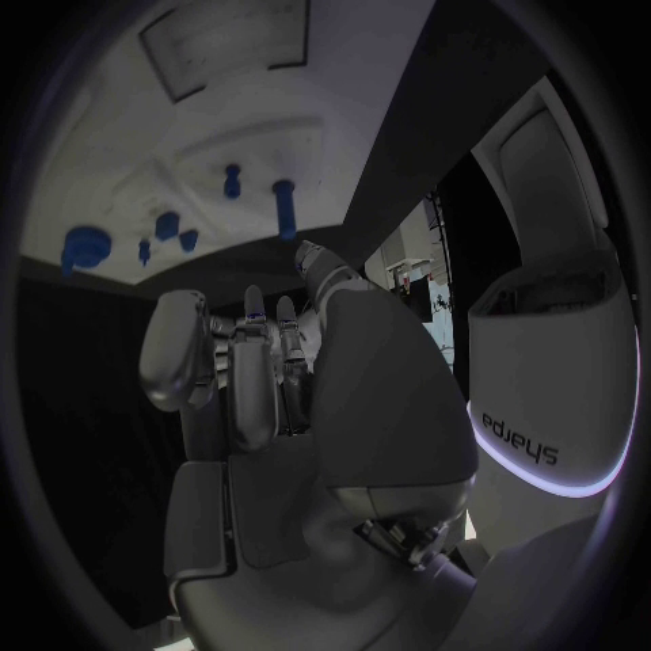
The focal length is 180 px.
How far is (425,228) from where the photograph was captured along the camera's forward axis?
5.325 ft

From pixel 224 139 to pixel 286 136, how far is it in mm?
44

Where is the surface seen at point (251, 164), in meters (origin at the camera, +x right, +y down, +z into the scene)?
(-0.055, -0.103, 0.118)

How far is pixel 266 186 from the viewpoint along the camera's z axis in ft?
0.487

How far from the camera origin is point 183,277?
28.8 centimetres

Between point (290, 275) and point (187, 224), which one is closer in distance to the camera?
point (187, 224)

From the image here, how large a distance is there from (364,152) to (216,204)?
0.147m

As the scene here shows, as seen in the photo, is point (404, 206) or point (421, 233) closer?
point (404, 206)

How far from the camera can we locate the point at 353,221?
0.271 metres

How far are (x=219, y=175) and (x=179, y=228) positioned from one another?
8.0cm

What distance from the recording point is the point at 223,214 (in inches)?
6.62

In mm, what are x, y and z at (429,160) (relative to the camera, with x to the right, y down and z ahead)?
(119, -145, 148)

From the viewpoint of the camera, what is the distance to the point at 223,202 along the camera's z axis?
150mm

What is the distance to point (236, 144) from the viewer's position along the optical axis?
0.314 ft

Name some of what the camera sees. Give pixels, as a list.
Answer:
- board (231, 122)

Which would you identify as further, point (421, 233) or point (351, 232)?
point (421, 233)

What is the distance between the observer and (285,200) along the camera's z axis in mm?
144

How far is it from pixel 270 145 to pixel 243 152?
0.068 feet
